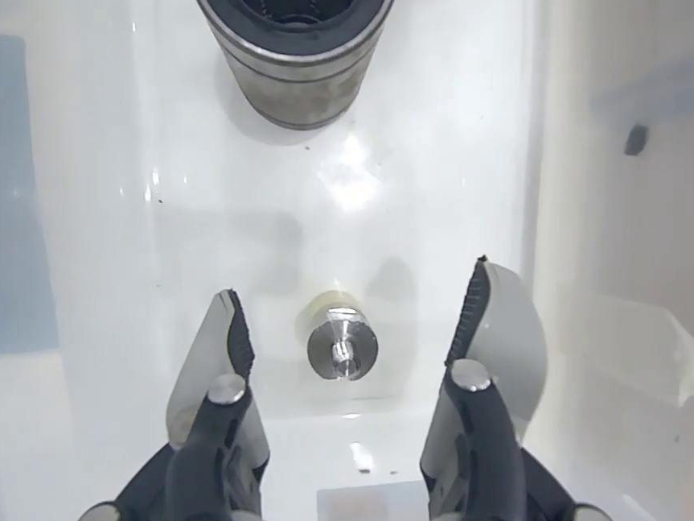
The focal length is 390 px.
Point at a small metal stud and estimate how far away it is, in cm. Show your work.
Location: (342, 349)
Edges: (342, 301), (342, 379)
Apparent size = 379 − 301 = 78 px
Real size ≈ 2.8 cm
Distance from the camera = focal length × real size / apparent size = 390 × 2.8 / 78 = 14.0 cm
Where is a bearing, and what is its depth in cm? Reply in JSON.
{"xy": [291, 2], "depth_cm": 13.3}
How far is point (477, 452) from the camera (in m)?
0.072
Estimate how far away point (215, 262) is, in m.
0.168
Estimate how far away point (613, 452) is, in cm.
13.8
